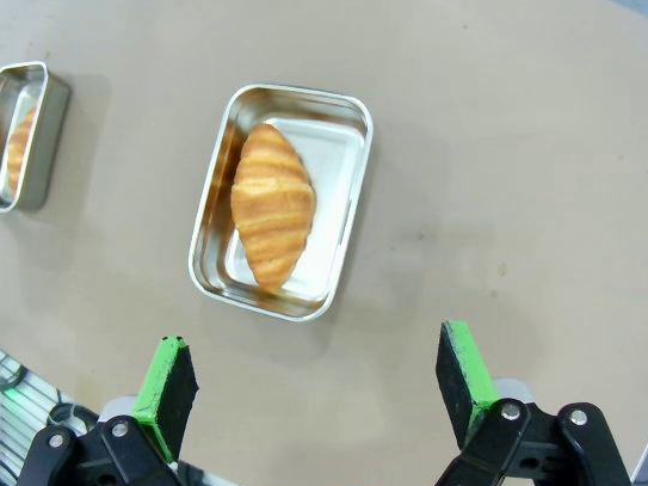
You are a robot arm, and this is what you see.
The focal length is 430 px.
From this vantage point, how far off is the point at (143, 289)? 42.1 centimeters
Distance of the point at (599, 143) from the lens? 34.2 centimeters
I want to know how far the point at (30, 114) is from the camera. 43.0 centimeters
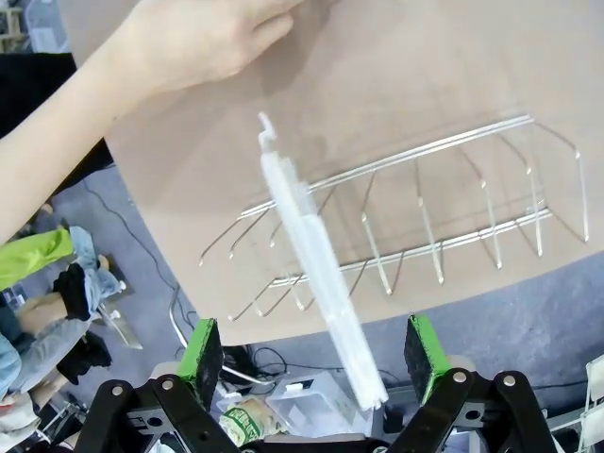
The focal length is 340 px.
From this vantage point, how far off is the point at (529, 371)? 125.9 centimeters
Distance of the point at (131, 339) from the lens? 216.3 centimeters
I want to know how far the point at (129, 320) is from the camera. 207.4 centimeters
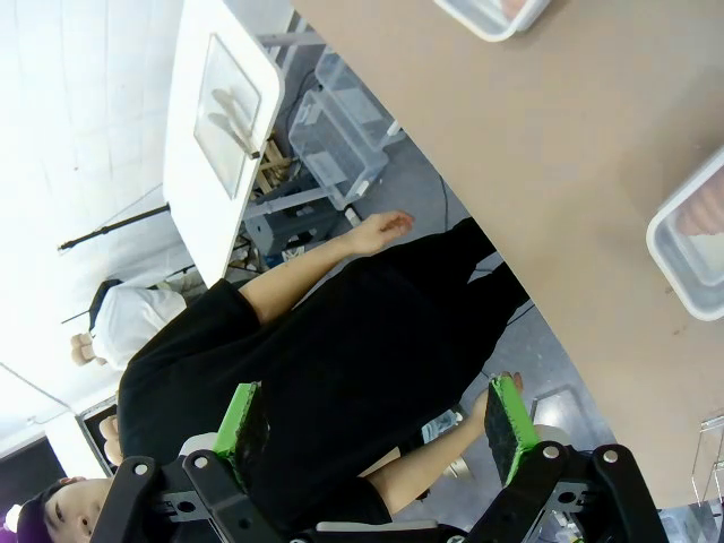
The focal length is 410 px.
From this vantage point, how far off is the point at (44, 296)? 235.5 centimeters
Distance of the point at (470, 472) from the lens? 235.4 centimeters
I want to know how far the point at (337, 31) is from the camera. 61.9 centimeters
